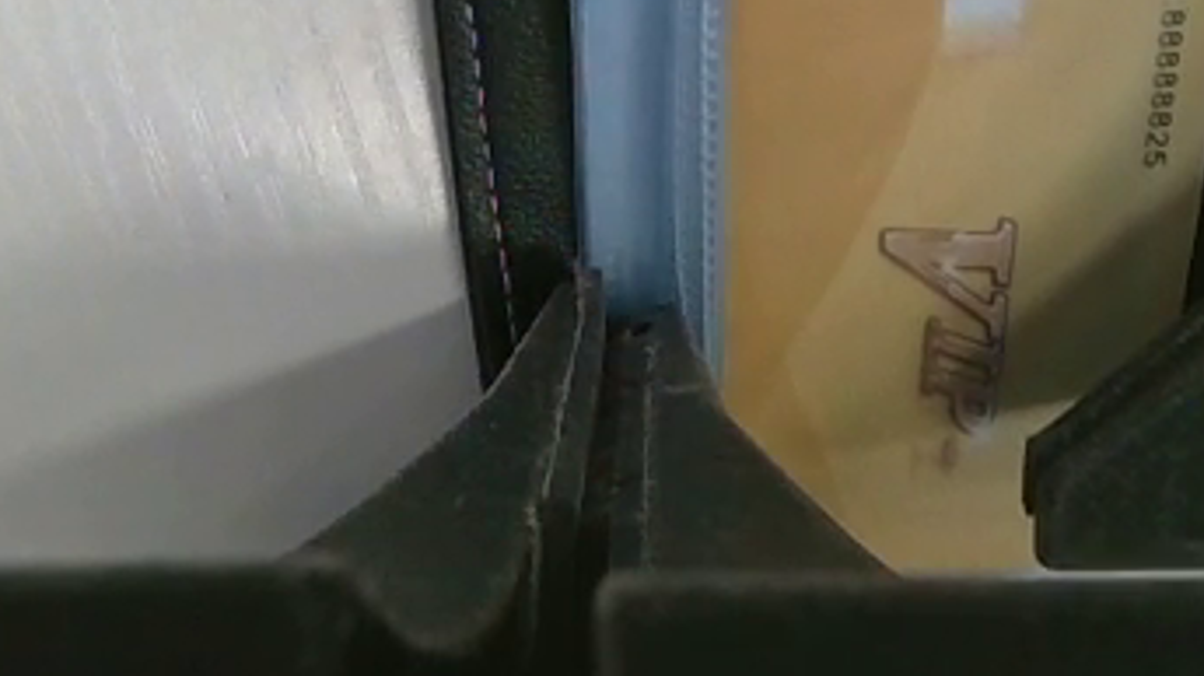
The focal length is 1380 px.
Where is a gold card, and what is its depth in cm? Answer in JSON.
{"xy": [974, 78], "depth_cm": 14.0}
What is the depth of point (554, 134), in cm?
14.2
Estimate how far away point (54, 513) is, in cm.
12.7
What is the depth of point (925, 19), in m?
0.137
